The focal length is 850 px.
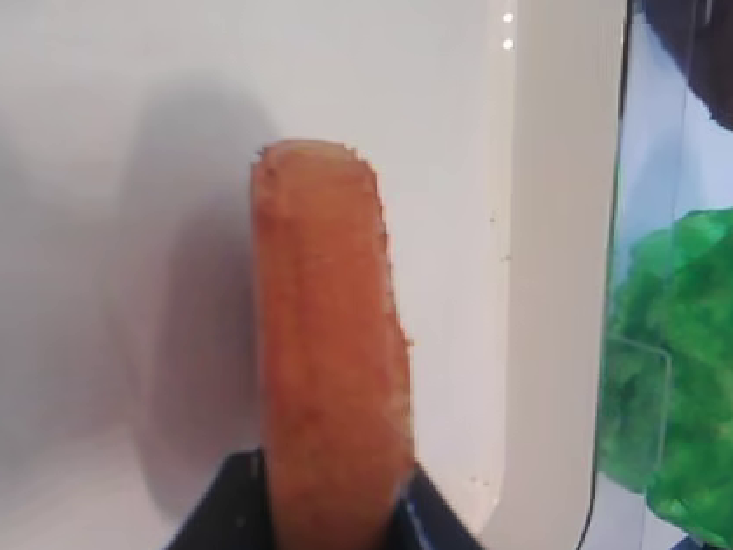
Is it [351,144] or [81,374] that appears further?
[351,144]

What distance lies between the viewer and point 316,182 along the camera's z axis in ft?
0.323

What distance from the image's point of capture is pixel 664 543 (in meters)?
0.332

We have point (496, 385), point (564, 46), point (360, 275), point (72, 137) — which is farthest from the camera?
point (496, 385)

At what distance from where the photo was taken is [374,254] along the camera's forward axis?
3.78 inches

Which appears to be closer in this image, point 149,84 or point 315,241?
point 315,241

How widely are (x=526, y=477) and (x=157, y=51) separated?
6.32 inches

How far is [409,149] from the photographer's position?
19.1 cm

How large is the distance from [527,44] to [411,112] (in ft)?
0.115

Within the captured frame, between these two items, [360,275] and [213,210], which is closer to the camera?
[360,275]

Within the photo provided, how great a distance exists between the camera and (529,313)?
227 millimetres

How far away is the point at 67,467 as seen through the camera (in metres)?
0.158

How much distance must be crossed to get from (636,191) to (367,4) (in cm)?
11.5

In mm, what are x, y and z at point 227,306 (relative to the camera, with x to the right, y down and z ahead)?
(-28, 6, 172)

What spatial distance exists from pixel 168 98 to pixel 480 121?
0.081 m

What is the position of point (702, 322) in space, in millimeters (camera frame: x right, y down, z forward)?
(94, 13, 247)

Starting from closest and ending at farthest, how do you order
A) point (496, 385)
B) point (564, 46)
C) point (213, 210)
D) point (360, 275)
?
point (360, 275) < point (213, 210) < point (564, 46) < point (496, 385)

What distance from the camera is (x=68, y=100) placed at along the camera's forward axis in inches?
5.50

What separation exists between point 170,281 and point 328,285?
77 mm

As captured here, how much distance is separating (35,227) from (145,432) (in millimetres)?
49

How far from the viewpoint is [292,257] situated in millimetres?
94

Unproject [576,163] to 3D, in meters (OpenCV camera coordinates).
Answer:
(0.050, -0.026, 0.207)

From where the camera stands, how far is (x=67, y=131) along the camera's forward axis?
14.1 centimetres
